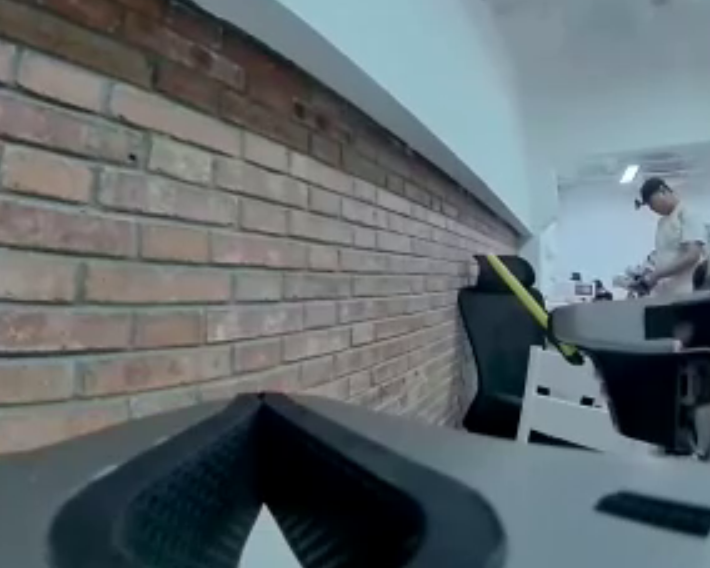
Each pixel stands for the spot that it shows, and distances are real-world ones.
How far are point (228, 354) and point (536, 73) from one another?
3.586 m

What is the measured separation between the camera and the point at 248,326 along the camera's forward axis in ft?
1.976

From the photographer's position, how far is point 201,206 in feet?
1.639

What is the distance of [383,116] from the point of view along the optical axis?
2.778ft

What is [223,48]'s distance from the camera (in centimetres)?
50.4

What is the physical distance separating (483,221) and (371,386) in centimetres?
141.0

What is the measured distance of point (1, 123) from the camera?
0.251m

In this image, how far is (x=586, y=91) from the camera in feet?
9.299

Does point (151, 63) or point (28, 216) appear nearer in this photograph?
point (28, 216)

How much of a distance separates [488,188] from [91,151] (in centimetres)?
154.8

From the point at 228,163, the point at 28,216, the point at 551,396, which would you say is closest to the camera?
the point at 28,216

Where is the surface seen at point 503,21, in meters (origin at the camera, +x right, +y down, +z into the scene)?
(1.349, -2.053, 2.662)

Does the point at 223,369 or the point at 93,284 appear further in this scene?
the point at 223,369

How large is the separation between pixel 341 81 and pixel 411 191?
0.554m

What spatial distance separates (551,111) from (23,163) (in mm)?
3655

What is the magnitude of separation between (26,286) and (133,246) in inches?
5.53

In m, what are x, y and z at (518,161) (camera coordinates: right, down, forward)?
(1.127, -0.772, 2.462)

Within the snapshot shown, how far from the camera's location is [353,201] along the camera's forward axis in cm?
87.4

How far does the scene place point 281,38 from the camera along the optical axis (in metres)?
0.510

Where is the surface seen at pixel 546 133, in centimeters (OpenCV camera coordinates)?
(169.1, -119.4, 305.0)

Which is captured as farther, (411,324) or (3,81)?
(411,324)

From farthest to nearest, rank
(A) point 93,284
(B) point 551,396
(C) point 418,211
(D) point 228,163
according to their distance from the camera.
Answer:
(C) point 418,211 → (B) point 551,396 → (D) point 228,163 → (A) point 93,284

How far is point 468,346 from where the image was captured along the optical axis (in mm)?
1841
